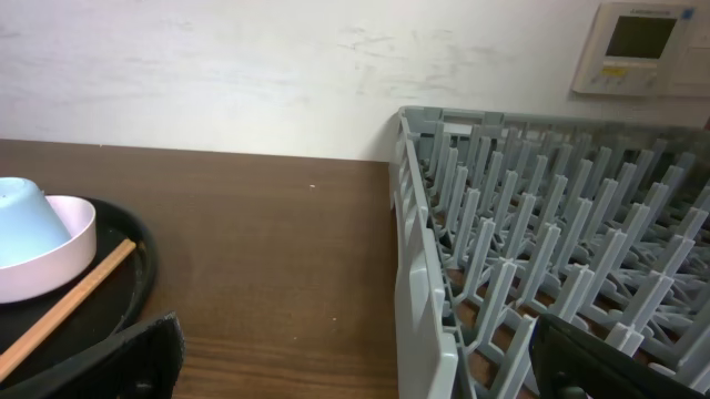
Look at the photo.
Would you disagree or agree that, from the camera's view, the light-blue cup is not on the gripper's right?
agree
Would the light-blue cup mostly fit inside a crop of the image's left half?
yes
